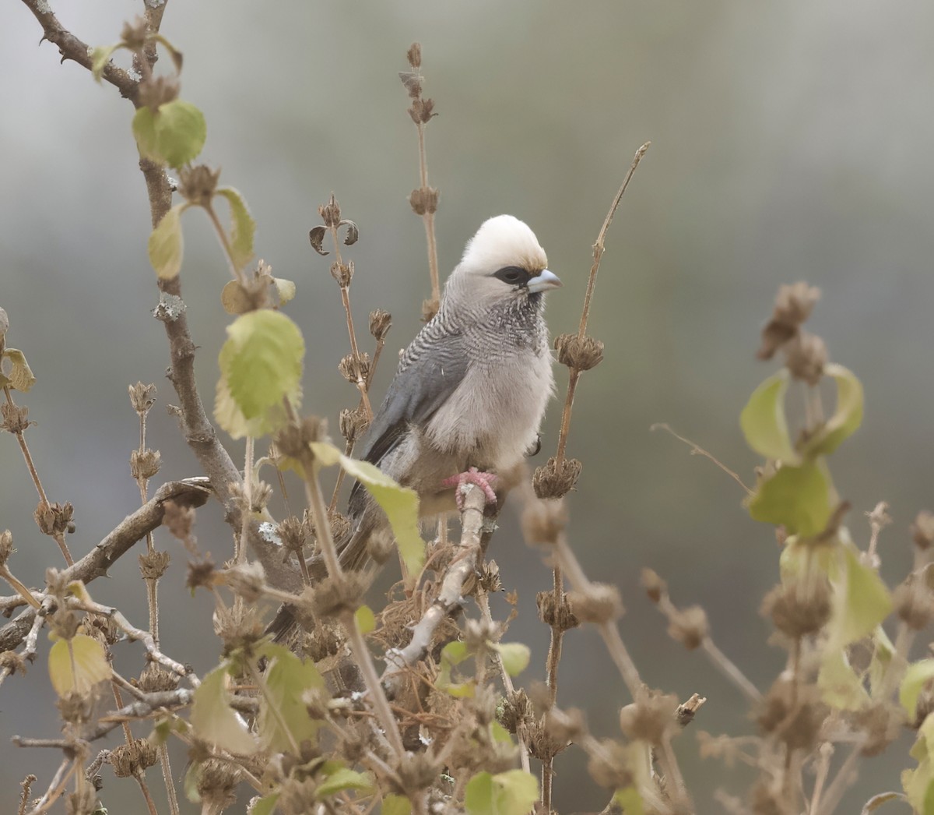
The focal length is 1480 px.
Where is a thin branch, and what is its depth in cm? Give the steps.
Position in the image: (447, 585)
Edge pixels: (384, 679), (485, 495)
Span in pixels = sqrt((485 - 384)^2 + (679 - 495)^2) = 210 px
True span: about 6.1 cm
Depth = focal length * true span / span in pixels = 1480 * 6.1 / 210 = 43.0 cm
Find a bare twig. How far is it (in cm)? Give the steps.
Position in the image: (585, 305)
Edge pixels: (557, 467), (647, 142)
Span in pixels = sqrt((647 - 557)^2 + (467 - 142)^2) = 337 px
True span: about 11.3 cm
Depth = focal length * true span / span in pixels = 1480 * 11.3 / 337 = 49.6 cm
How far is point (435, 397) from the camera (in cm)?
65.6
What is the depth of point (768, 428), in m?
0.315
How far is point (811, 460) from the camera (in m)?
0.319
